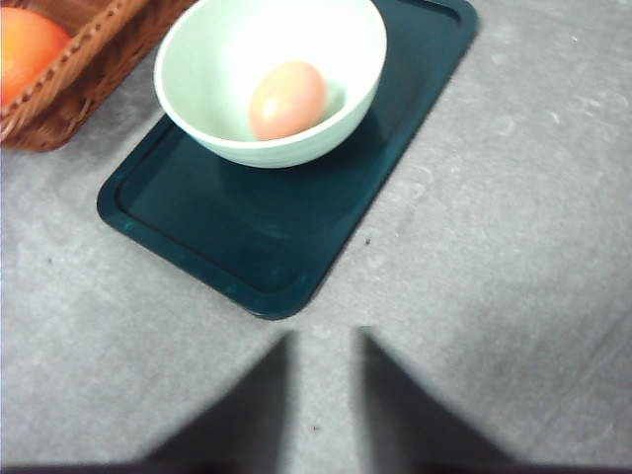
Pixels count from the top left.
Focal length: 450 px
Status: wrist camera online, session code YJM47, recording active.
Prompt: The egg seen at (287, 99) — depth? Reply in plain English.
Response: Approximately 26.1 cm.

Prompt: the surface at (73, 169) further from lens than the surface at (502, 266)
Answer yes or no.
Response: yes

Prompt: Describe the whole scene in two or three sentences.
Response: A pale green bowl holding a light brown egg sits on a dark tray, which rests on a grey, speckled surface. Part of a brown woven basket with an orange, rounded item in it shows in the top left corner. Dark, blurred shapes, likely the gripper's fingers, reach in from the bottom edge.

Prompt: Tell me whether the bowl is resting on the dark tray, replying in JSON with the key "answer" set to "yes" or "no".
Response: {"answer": "yes"}

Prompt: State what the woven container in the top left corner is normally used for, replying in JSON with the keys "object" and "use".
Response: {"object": "basket", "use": "holding or carrying items such as fruit"}

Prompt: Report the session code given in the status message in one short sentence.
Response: The session code is YJM47.

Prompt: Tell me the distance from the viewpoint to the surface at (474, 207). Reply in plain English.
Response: About 26.7 cm from the camera.

